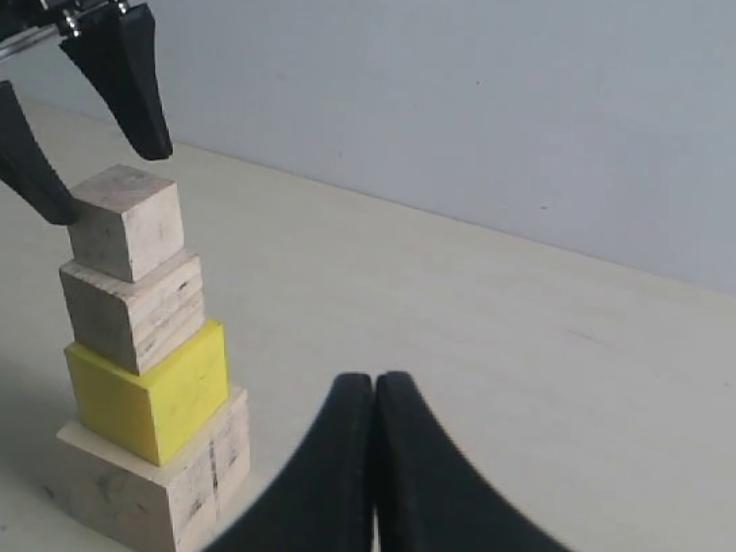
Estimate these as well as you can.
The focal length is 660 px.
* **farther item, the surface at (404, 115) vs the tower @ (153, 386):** The surface at (404, 115)
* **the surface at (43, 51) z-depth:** 89 cm
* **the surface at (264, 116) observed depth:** 80 cm
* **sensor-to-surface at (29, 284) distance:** 62 cm
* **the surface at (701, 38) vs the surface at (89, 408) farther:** The surface at (701, 38)
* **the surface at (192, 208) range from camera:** 74 cm
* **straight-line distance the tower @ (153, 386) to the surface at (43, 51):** 74 cm
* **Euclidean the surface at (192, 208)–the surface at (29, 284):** 19 cm
